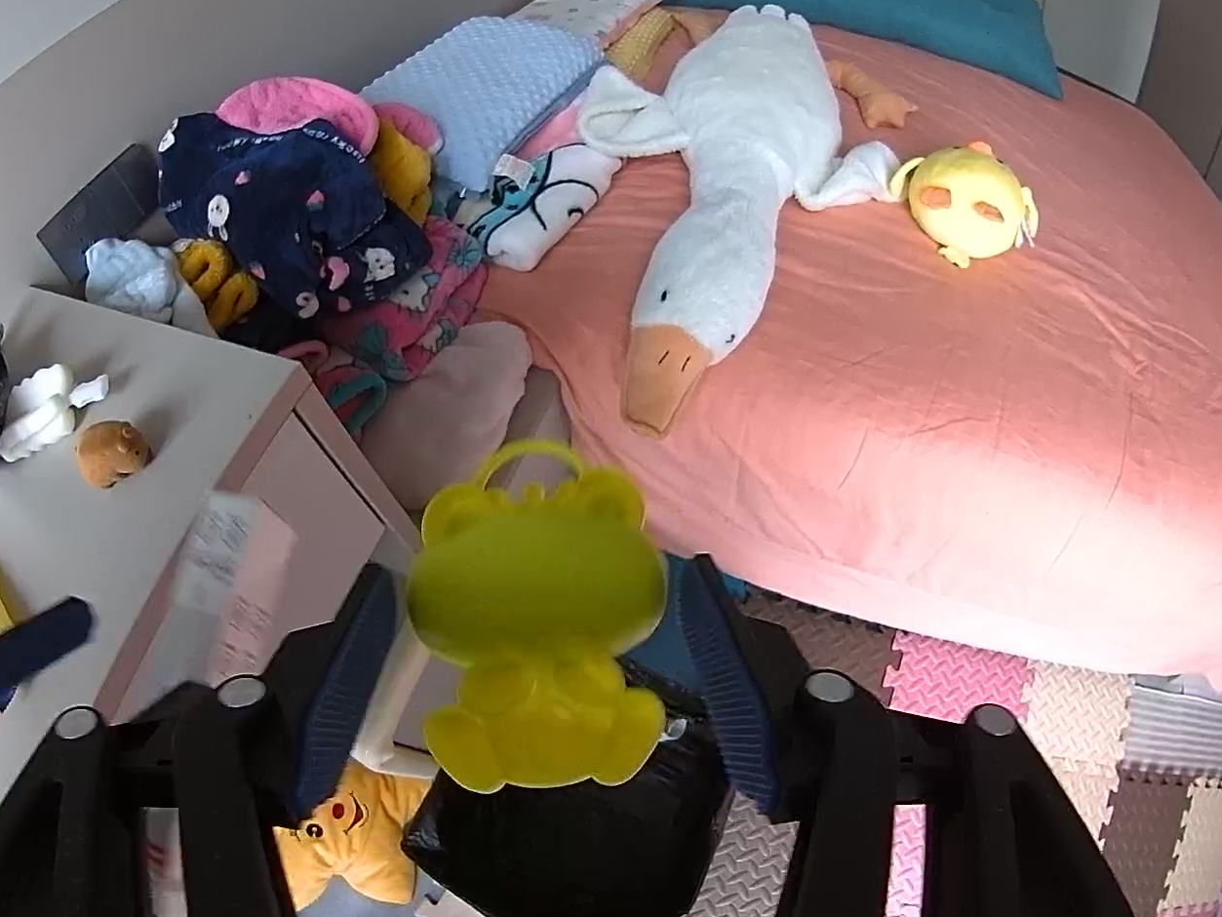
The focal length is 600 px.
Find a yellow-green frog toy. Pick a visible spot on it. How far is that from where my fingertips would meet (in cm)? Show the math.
Where the fingertips would meet: at (540, 588), depth ≈ 12.9 cm
Yellow-green frog toy: at (538, 626), depth ≈ 9.7 cm
Ahead = object depth - fingertip depth = 9.7 - 12.9 = -3.2 cm
Right of the fingertips ≈ -0.1 cm
Down from the fingertips ≈ -0.2 cm
Distance = √(ahead² + right² + down²) = √((-3.2)² + (-0.1)² + (-0.2)²) = 3.2 cm
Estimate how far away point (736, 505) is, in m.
0.718
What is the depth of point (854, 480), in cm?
60.0
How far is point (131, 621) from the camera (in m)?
0.233
